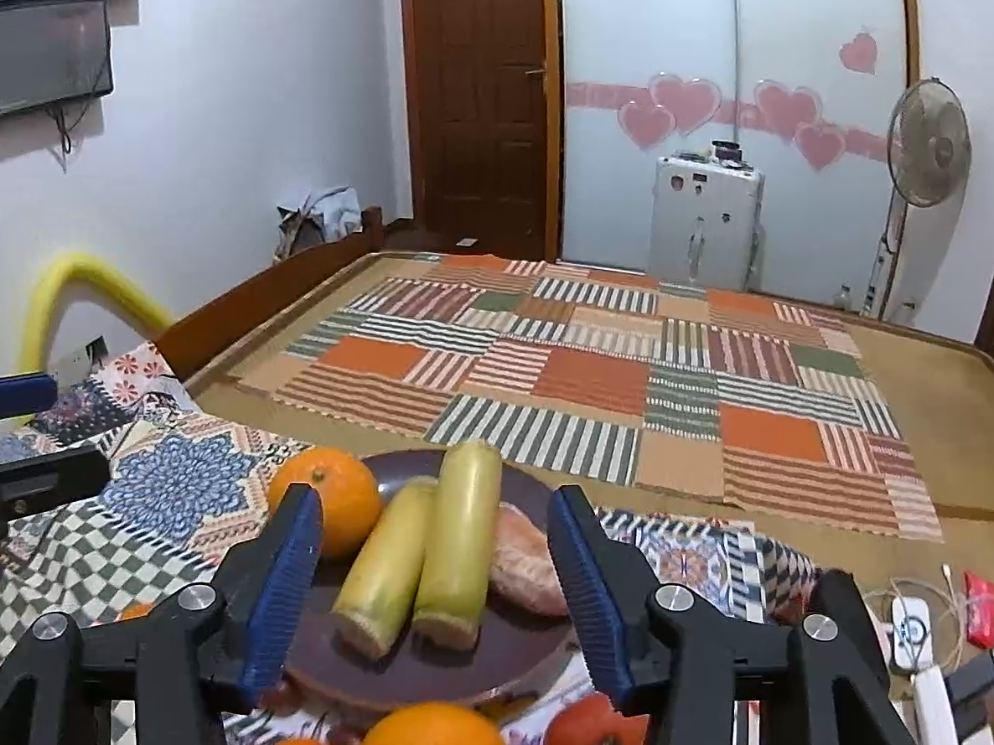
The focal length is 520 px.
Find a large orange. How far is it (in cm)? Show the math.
Location: (345, 483)
Edges: (287, 461), (370, 532)
Size in pixels = sqrt((370 - 287)^2 + (532 - 461)^2) = 109 px
Real size ≈ 6.2 cm
Depth = focal length * real size / size in pixels = 520 * 6.2 / 109 = 29.6 cm
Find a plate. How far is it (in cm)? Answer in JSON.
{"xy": [518, 658], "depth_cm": 21.8}
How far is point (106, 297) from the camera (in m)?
1.270
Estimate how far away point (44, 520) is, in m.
0.321
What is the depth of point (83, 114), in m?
1.027
